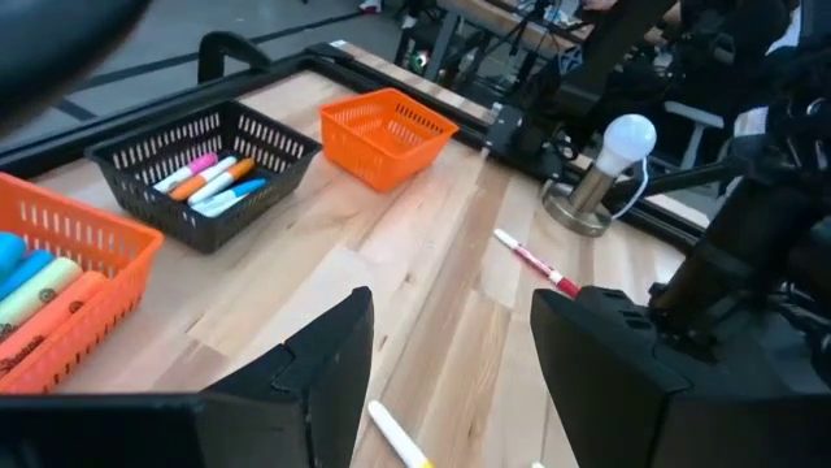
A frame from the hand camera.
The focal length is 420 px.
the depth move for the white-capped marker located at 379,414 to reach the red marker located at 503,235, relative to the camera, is farther
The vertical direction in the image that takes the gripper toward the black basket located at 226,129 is up.
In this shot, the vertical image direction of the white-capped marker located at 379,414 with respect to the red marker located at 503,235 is down.
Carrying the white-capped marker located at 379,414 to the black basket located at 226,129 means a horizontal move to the left in the frame.
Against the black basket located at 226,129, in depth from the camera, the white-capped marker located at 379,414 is closer.
